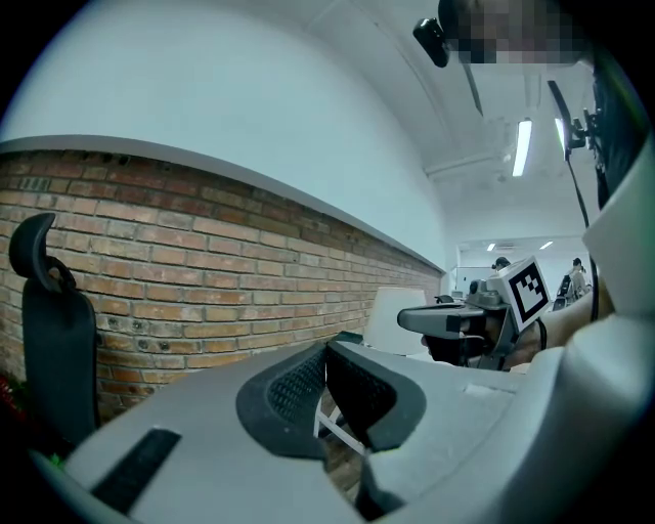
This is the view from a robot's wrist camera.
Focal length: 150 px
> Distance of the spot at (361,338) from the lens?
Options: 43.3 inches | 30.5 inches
30.5 inches
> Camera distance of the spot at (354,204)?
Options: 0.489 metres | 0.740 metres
0.740 metres
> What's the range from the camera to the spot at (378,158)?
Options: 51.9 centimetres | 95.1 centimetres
95.1 centimetres
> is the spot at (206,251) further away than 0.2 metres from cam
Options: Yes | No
Yes
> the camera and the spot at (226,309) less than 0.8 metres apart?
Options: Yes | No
Yes
